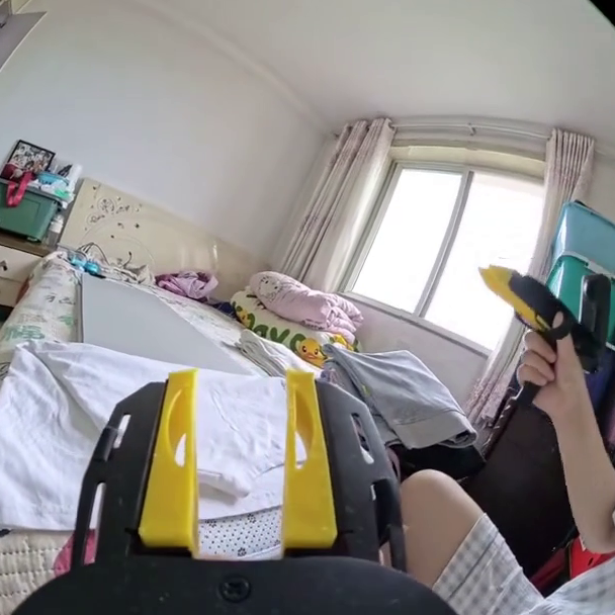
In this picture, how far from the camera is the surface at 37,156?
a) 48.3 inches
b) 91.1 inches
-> a
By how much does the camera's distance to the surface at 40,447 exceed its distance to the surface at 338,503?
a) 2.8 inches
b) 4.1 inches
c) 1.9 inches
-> a
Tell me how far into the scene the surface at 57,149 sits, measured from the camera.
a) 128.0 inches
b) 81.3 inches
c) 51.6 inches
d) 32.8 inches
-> c
